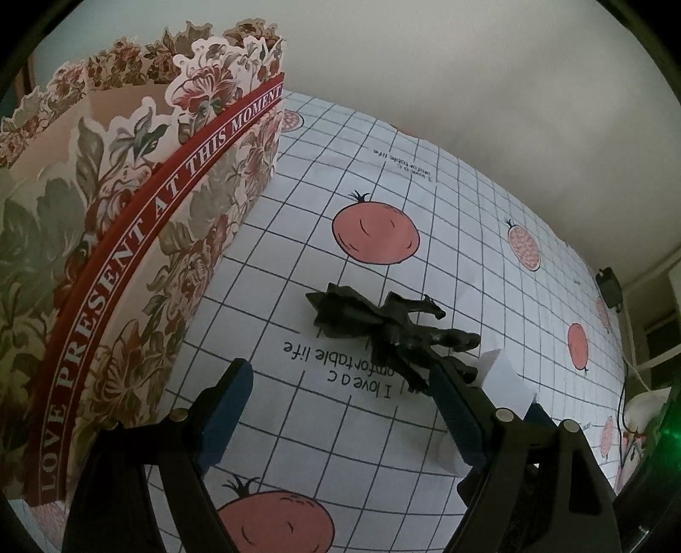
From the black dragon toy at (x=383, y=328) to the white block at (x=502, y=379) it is 9 centimeters.
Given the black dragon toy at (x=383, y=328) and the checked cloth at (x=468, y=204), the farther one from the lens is the checked cloth.
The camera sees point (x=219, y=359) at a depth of 13 centimeters.
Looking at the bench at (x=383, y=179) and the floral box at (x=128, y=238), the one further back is the bench.
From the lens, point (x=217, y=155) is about 9 centimeters away.
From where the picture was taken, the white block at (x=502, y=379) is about 14 centimeters away.
